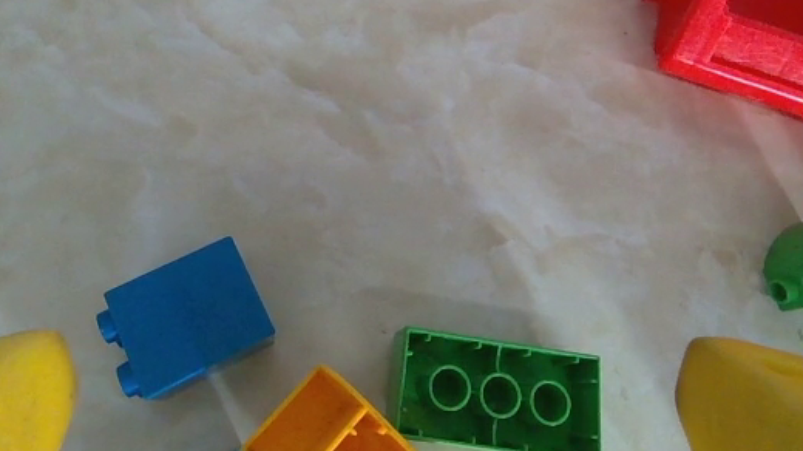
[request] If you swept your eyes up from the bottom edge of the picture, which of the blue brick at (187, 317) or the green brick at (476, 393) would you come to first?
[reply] the green brick
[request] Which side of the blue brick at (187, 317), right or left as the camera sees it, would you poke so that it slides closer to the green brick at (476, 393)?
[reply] left
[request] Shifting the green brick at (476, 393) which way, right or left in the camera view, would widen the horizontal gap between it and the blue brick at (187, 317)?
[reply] right
